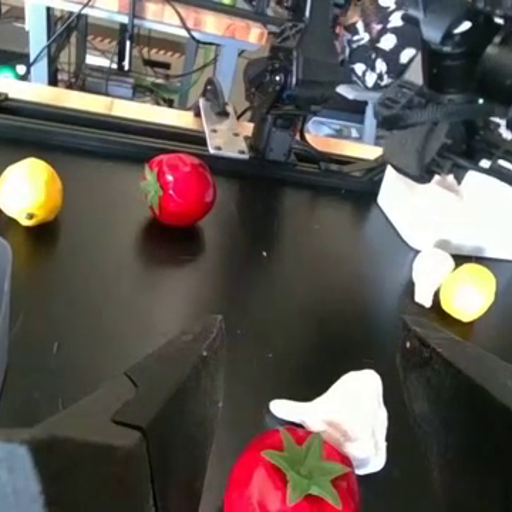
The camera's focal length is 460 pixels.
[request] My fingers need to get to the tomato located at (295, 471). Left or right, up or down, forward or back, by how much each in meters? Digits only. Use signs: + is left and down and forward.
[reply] (0.001, 0.103, 0.063)
